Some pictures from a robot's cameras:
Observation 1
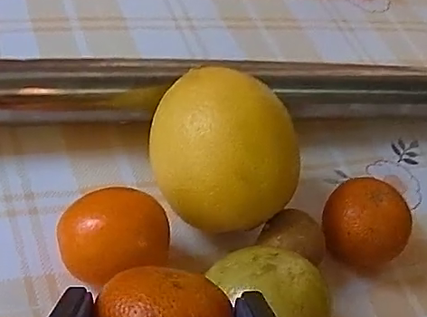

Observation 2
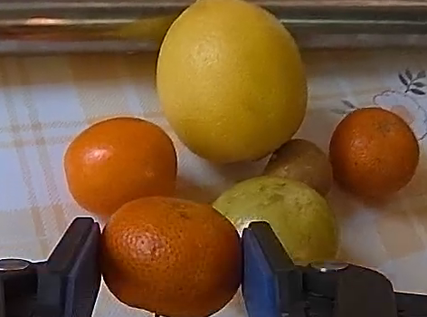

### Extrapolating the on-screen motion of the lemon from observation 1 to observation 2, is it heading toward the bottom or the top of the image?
The top.

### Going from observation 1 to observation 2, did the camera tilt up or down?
Down.

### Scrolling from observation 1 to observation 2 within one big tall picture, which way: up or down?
Down.

